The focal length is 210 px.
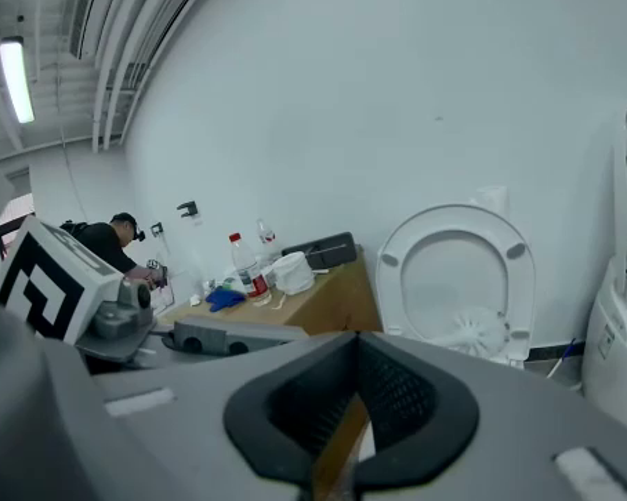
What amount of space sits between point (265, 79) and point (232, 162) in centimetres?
47.9

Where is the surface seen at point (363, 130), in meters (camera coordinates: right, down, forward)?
(0.164, -0.423, 0.644)

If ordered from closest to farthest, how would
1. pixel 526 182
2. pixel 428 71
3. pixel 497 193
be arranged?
pixel 497 193, pixel 526 182, pixel 428 71

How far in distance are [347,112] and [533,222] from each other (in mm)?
750

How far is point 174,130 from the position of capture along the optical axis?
56.25 inches

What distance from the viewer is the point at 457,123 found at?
46.0cm

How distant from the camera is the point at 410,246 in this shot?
0.41 m

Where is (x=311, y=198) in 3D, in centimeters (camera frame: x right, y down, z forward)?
(-1.3, -22.4, 88.0)

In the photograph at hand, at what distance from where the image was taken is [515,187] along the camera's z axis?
1.386 feet

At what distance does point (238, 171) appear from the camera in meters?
1.10

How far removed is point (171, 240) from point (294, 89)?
2.11 m

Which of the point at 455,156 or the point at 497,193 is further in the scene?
the point at 455,156

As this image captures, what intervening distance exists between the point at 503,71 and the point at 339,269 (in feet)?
2.72

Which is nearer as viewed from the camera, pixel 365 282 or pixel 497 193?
pixel 497 193

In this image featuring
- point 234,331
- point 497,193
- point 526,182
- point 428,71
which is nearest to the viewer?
point 234,331

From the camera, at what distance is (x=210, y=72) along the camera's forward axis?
1.00 metres

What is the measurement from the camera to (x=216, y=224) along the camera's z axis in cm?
143.1

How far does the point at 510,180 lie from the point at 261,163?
103.4cm

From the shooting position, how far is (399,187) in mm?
646

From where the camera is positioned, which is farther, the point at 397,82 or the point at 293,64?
the point at 293,64

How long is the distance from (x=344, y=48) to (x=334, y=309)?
0.93 meters

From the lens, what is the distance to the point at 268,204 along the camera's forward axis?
1050mm

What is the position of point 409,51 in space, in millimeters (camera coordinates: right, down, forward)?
(276, -643, 448)
